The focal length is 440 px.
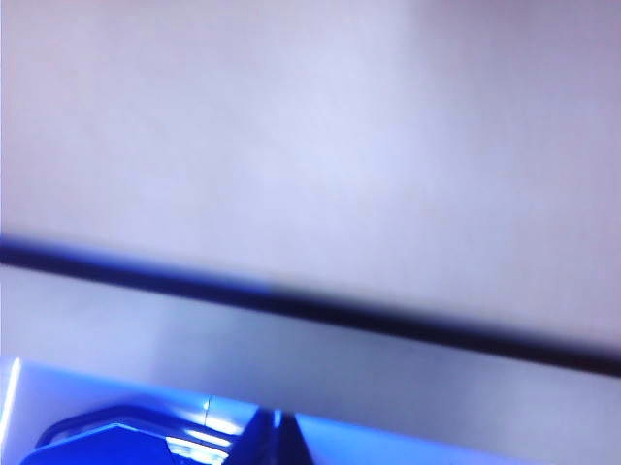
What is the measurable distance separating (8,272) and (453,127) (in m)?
0.076

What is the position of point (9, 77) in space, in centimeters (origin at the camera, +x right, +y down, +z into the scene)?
(-5.3, -2.7, 7.6)

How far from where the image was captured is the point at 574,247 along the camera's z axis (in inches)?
2.74

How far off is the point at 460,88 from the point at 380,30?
16 mm

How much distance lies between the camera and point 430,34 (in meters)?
0.073

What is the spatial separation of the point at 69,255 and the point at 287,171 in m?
0.038

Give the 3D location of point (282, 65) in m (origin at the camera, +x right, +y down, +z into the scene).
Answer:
(-0.006, -0.028, 0.074)

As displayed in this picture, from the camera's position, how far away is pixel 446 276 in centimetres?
7.0

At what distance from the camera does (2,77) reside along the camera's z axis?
76 mm

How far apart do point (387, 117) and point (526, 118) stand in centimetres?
2.2

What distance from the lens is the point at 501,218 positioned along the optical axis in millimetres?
70

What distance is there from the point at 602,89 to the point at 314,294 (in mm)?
57

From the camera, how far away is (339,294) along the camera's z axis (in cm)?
7.1

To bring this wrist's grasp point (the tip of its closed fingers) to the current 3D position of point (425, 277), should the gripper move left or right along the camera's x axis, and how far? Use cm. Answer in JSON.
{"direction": "right", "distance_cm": 2.6}

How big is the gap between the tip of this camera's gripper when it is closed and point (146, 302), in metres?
0.041

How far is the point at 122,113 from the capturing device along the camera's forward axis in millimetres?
75

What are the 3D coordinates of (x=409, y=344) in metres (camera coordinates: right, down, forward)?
(0.015, 0.018, 0.071)

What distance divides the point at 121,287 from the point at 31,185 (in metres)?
0.024

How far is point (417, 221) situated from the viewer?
71 millimetres

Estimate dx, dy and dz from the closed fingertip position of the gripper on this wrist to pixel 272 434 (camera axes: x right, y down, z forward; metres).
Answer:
(0.001, 0.002, -0.011)

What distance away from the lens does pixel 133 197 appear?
72 mm
